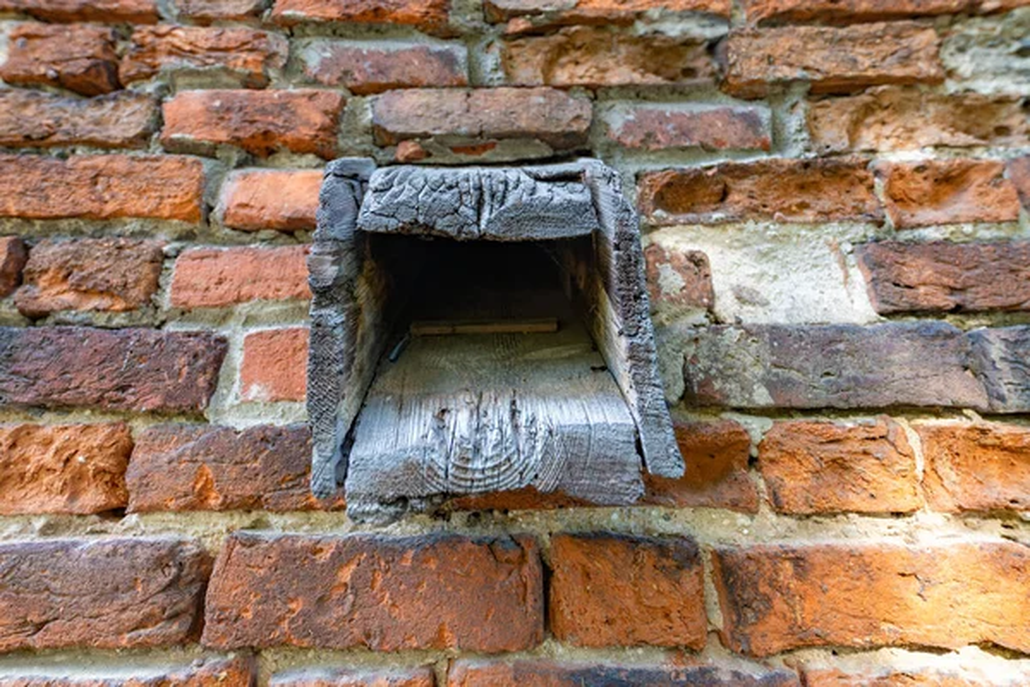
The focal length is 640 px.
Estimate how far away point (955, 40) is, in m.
0.544
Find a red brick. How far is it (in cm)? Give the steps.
Position in the image: (378, 593)
Edge pixels: (210, 593), (543, 593)
Size in pixels = 543 − 210 = 333 px
Real size ≈ 23.0 cm
Distance = focal length × real size / size in pixels = 640 × 23.0 / 333 = 44.2 cm
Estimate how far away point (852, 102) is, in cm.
54.0
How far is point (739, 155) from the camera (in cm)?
53.5
